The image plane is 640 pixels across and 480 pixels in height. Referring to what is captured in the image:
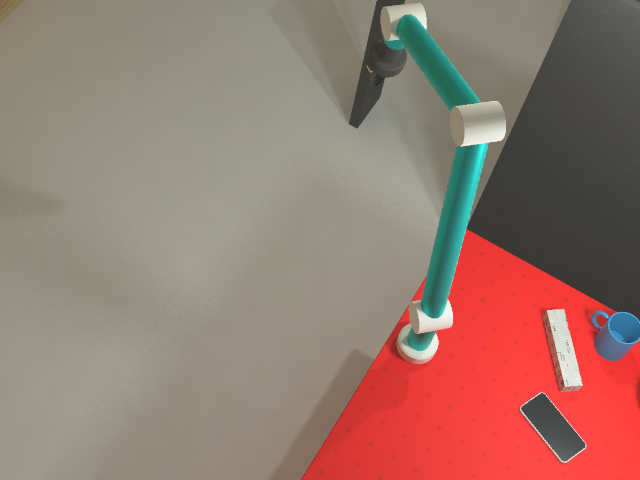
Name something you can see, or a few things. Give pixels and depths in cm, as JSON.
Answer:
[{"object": "box", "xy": [562, 350], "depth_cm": 245.3}]

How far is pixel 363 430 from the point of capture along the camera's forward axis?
2341mm

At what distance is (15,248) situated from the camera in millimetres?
3203

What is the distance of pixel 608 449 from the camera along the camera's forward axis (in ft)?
7.82

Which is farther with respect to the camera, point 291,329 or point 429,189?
point 429,189

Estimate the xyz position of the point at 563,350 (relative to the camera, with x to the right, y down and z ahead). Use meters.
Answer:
(0.573, 0.260, 2.453)

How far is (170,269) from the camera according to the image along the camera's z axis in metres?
3.23

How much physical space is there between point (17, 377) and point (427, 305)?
1.36 m

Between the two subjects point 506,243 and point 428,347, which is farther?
point 506,243

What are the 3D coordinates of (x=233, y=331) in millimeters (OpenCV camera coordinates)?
(-261, 276, 3146)

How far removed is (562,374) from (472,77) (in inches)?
62.33

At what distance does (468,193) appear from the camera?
1.96m

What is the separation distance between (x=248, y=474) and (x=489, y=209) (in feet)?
3.42

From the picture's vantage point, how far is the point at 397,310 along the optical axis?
10.632ft

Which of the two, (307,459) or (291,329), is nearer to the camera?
(307,459)

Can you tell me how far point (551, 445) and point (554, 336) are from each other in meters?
0.26

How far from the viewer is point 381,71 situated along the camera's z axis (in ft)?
7.58

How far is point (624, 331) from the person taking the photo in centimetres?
250.6
